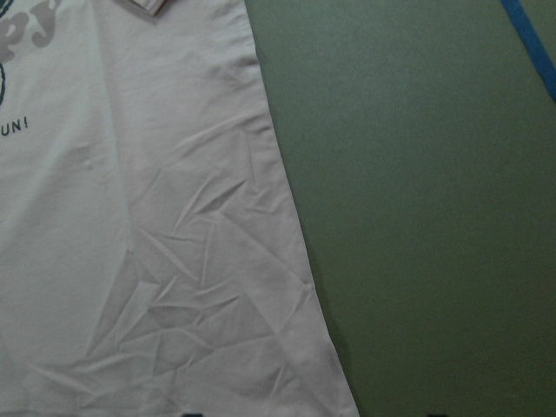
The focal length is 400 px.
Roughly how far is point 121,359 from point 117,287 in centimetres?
4.6

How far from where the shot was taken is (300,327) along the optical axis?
0.24 m

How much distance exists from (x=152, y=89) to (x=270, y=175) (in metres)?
0.11

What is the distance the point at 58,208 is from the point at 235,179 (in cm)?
13.2

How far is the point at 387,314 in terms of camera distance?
0.753 ft

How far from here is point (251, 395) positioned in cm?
23.6

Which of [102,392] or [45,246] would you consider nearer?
[102,392]

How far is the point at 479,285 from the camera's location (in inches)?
8.75

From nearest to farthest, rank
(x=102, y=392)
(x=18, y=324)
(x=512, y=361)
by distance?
(x=512, y=361) < (x=102, y=392) < (x=18, y=324)

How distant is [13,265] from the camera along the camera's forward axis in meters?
0.28

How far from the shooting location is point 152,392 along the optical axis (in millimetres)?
249

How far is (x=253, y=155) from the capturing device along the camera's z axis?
26.6 cm

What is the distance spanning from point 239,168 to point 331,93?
7.8 centimetres

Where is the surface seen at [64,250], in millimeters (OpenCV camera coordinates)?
(-149, 30, 279)

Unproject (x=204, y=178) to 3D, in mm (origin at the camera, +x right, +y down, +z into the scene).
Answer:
(-50, -19, 270)

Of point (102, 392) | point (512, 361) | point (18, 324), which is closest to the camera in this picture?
point (512, 361)

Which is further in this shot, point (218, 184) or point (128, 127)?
point (128, 127)

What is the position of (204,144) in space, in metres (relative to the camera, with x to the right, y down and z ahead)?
(-0.051, -0.043, 0.276)

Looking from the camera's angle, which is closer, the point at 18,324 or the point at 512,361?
the point at 512,361

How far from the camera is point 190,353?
0.25 metres

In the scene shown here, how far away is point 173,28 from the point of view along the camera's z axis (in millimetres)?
300

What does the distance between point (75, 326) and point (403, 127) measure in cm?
25.0

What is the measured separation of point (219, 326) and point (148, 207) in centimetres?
9.4
